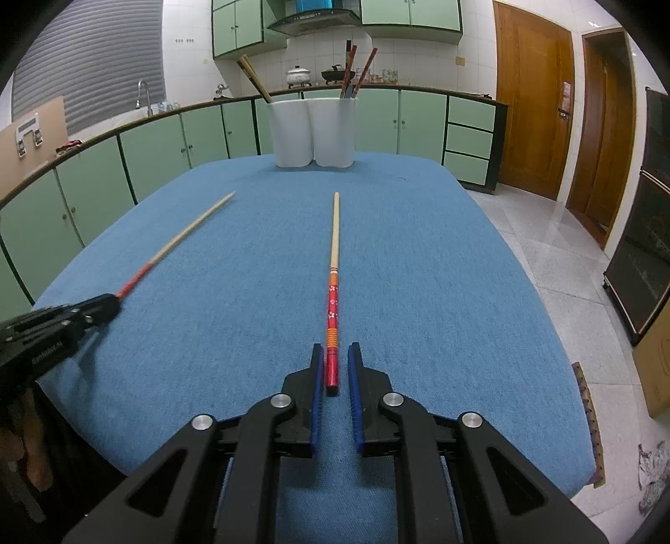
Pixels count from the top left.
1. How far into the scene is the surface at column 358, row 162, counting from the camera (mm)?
425 millimeters.
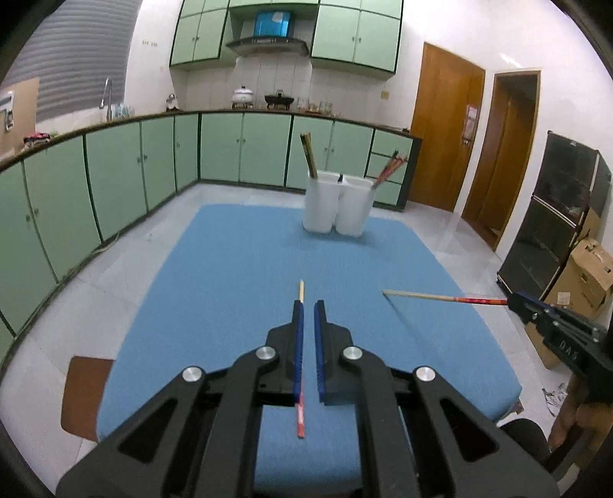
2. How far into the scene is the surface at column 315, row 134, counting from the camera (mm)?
1929 millimeters.
